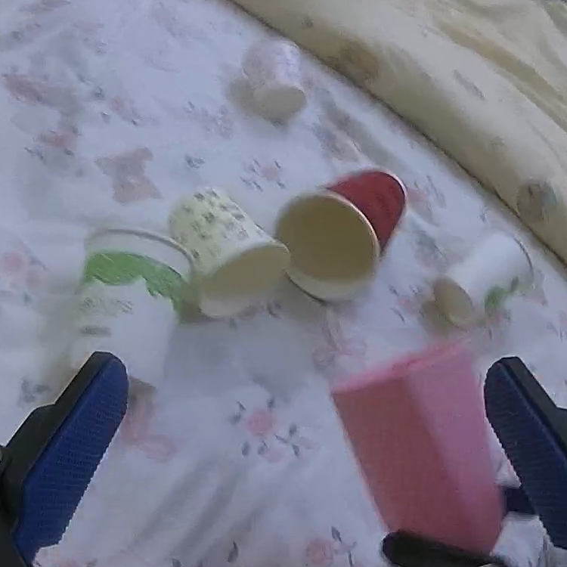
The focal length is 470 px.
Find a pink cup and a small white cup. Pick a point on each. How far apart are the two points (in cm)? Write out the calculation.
Pink cup: pixel (413, 416), depth ≈ 15.3 cm
Small white cup: pixel (240, 262), depth ≈ 29.0 cm
Gap in the image plane ≈ 9.1 cm
Depth gap = 29.0 - 15.3 = 13.7 cm
Straight-line distance = √(gap in the image plane² + depth gap²) = √(9.1² + 13.7²) = 16.4 cm
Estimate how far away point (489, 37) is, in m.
0.746
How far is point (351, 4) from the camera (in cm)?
59.5
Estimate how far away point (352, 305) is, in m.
0.381
